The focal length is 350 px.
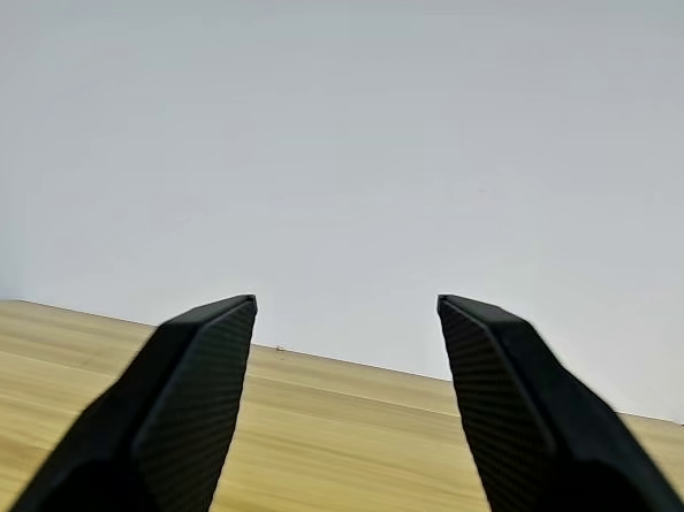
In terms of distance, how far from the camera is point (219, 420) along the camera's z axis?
0.08 m

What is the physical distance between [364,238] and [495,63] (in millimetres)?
335

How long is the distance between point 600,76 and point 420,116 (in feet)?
0.87

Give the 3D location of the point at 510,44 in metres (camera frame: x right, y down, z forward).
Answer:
(0.255, -0.320, 0.537)

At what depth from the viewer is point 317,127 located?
0.60 meters

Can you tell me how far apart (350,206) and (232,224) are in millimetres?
222

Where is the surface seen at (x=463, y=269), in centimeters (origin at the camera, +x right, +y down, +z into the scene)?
(20.4, 2.3, 58.2)

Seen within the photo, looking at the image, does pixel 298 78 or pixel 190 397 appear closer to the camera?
pixel 190 397

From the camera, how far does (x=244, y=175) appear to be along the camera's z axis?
632mm

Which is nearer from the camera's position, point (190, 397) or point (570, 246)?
point (190, 397)

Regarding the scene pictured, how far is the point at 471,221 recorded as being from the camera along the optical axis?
0.57 meters

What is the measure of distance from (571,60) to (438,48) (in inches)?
7.76

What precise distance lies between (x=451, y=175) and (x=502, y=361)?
54.7 cm

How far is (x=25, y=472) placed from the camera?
0.25 m

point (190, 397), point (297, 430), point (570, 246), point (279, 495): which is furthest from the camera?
point (570, 246)

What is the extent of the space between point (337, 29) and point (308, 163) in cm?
21.5

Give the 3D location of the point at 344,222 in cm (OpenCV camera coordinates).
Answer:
(0.5, -5.8, 60.8)

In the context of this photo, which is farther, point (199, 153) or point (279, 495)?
point (199, 153)

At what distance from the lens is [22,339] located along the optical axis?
0.55 m

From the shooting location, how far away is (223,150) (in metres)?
0.63

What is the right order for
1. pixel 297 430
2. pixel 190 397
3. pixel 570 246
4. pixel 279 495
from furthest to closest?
pixel 570 246, pixel 297 430, pixel 279 495, pixel 190 397

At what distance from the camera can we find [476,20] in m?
0.54

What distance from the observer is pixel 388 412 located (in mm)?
473
